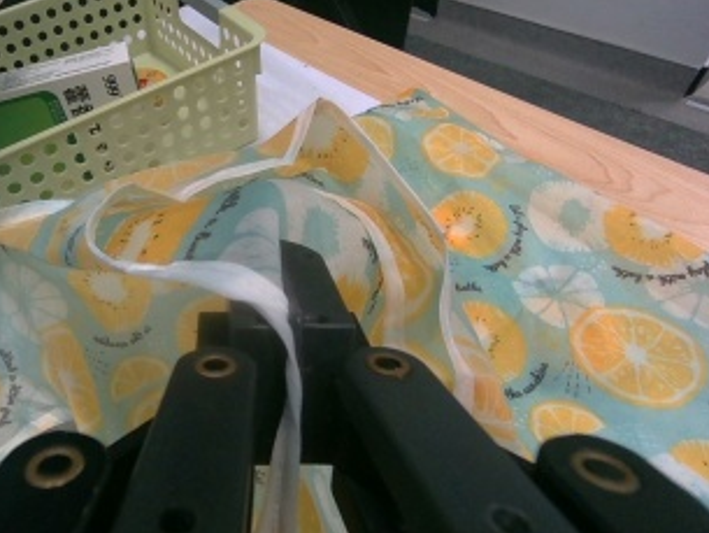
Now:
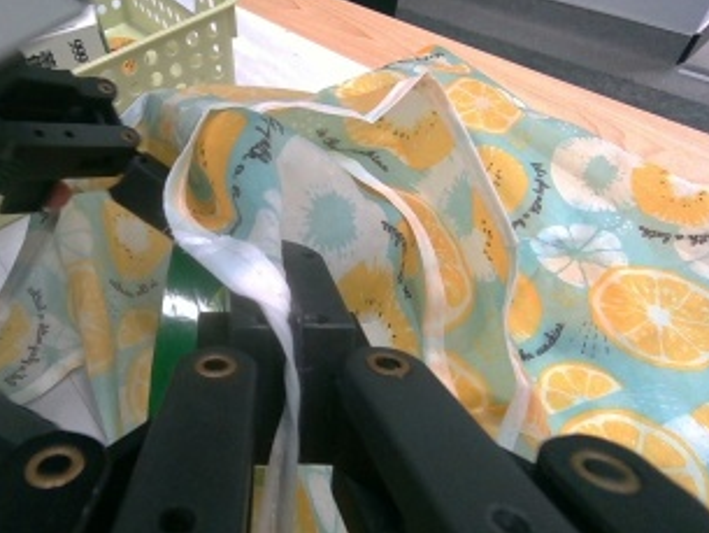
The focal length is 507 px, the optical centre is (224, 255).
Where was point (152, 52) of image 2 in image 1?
[181, 88]
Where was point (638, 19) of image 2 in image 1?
[646, 51]
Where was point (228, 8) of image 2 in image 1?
[254, 47]
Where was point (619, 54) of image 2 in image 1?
[627, 85]
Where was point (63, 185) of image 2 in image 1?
moved
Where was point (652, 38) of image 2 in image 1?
[659, 70]
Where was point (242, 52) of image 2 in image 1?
[265, 85]
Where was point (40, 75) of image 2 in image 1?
moved
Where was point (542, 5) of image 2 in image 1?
[551, 35]
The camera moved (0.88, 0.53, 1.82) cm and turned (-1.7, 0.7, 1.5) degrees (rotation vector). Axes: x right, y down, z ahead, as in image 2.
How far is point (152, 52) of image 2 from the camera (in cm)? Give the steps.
Match in image 1: (181, 88)
Lens distortion: small
Corrected for the turn = (181, 88) rotated by (1.7, -0.7, -1.5) degrees = (170, 72)
Shift in y = 72 − 52 = 20 px
Pixels from centre = 72 − 255 = -183 px
Depth = (focal length × move down − pixels from centre × move ahead) / shift = (507 × 0.53 − (-183) × 1.82) / 20 = (268.71 − (-333.06)) / 20 = 601.77 / 20 = 30.1 cm
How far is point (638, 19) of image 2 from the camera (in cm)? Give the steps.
Match in image 1: (646, 51)
Lens distortion: small
Corrected for the turn = (646, 51) rotated by (1.7, -0.7, -1.5) degrees = (635, 24)
Shift in y = 24 − 19 = 5 px, too small to triangulate
Estimated depth ≈ 131.8 cm
